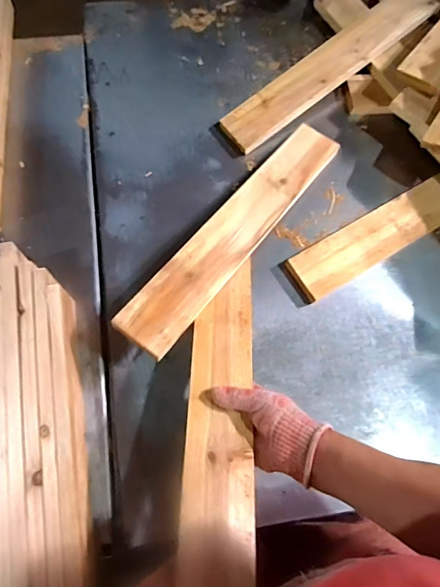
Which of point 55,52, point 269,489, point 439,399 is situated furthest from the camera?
point 55,52

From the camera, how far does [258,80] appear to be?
2.731 ft

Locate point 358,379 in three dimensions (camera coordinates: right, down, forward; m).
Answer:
(0.211, 0.132, 0.644)

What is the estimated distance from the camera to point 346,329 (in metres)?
0.669

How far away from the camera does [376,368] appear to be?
0.654 metres

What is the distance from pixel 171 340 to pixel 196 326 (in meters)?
0.046

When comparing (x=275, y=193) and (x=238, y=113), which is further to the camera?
(x=238, y=113)

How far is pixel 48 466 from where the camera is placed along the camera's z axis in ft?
1.603

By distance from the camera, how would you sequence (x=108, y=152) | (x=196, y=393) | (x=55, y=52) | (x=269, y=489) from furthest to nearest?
(x=55, y=52) > (x=108, y=152) > (x=269, y=489) > (x=196, y=393)

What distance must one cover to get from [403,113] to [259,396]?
0.585m

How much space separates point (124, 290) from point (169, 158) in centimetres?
26.7

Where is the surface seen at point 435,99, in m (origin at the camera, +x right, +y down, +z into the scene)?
(0.378, -0.342, 0.749)

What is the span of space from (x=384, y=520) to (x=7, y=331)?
1.628 ft

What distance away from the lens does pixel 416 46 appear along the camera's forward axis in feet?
2.588

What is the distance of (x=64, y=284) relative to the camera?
0.645m

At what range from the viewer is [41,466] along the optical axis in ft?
1.601

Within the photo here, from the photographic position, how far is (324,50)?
814 mm

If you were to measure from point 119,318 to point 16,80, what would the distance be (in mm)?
581

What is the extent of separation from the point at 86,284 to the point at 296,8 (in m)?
0.769

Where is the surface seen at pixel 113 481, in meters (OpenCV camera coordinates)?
(-0.150, 0.263, 0.565)

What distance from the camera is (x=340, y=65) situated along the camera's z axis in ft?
2.628

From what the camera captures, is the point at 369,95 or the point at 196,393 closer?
the point at 196,393

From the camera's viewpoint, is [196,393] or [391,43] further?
[391,43]
